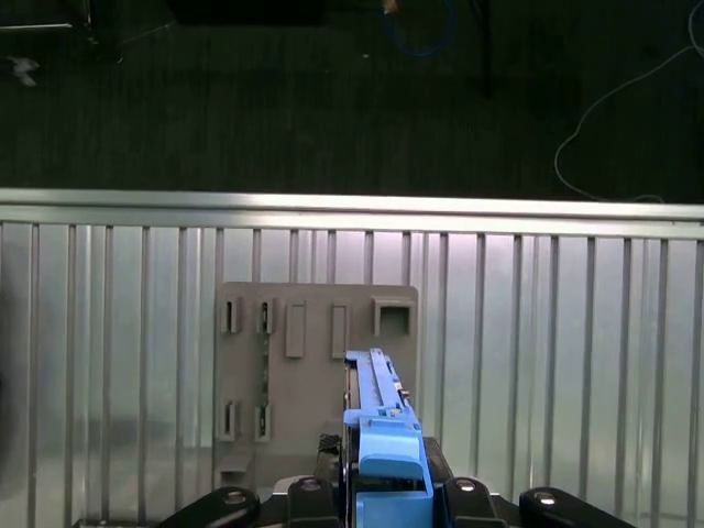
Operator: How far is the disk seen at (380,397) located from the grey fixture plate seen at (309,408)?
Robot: About 11.9 in.
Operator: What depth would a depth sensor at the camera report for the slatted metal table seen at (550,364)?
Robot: About 18.3 in.
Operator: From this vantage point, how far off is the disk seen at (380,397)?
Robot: About 6.8 in.
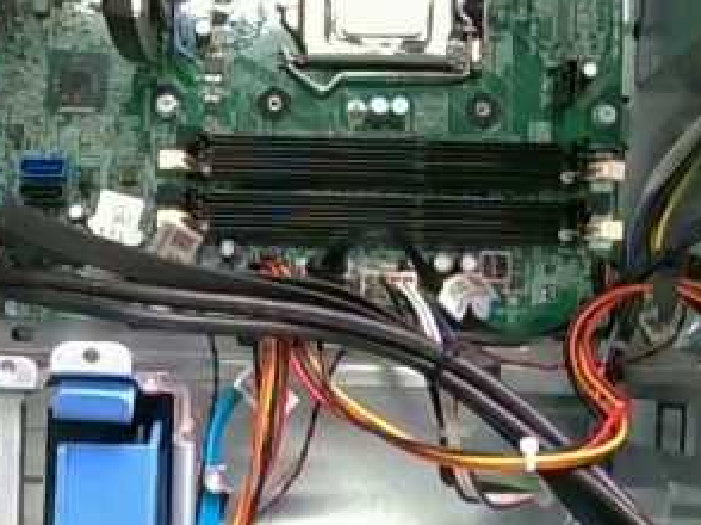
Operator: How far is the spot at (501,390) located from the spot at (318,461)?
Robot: About 4.0 in.
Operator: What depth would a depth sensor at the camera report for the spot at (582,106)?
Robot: About 14.5 in.
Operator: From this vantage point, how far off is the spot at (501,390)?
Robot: About 11.1 in.
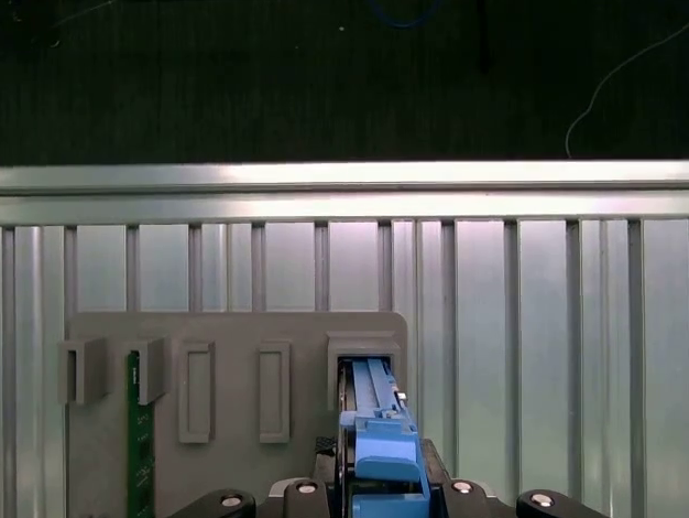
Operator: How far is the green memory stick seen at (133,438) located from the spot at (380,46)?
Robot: About 42.7 in.
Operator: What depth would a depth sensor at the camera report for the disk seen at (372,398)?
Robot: About 6.5 in.
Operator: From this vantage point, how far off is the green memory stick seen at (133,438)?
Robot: About 9.5 in.
